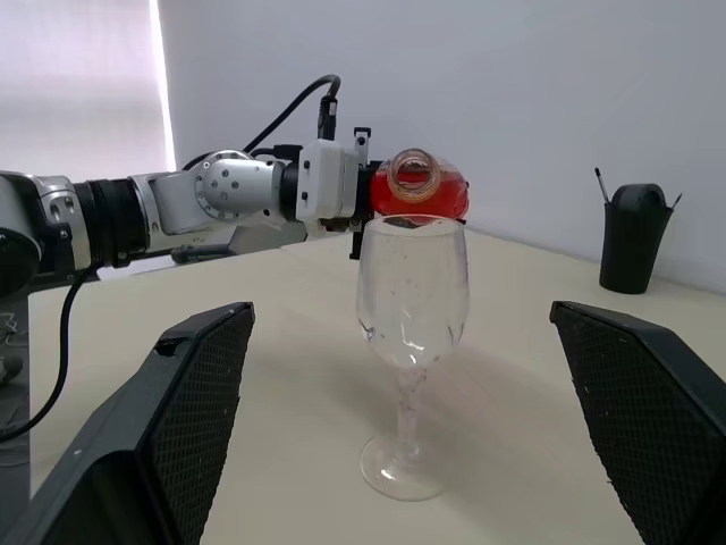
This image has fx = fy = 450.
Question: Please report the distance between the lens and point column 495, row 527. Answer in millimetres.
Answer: 265 mm

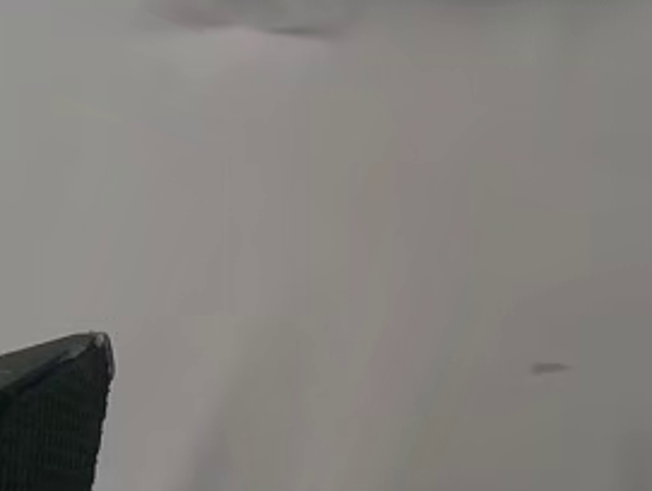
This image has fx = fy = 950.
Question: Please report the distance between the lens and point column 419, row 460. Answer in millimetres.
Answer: 174 mm

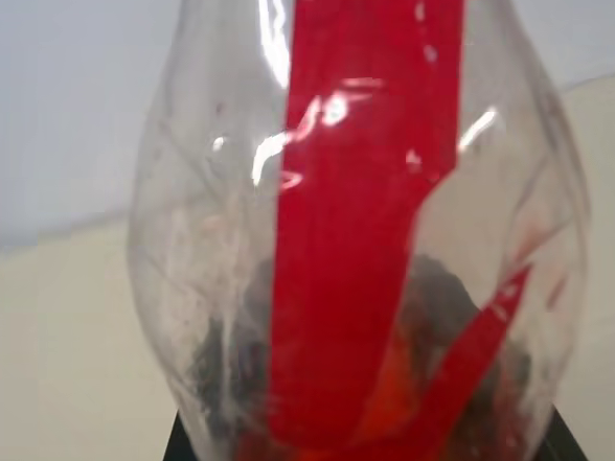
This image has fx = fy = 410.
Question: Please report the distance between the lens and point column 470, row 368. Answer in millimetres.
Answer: 65 mm

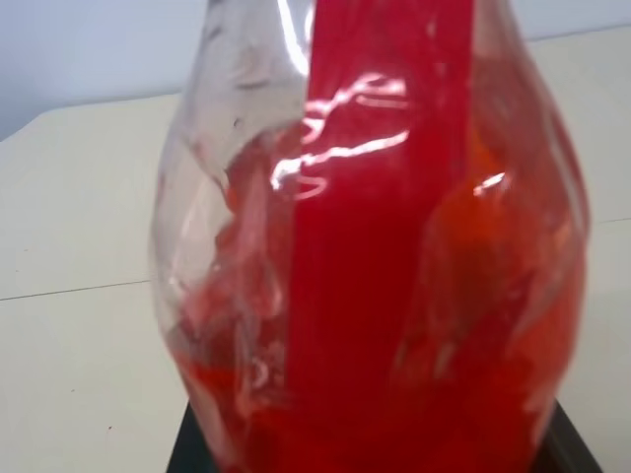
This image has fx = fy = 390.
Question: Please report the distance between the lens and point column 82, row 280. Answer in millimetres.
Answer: 231 mm

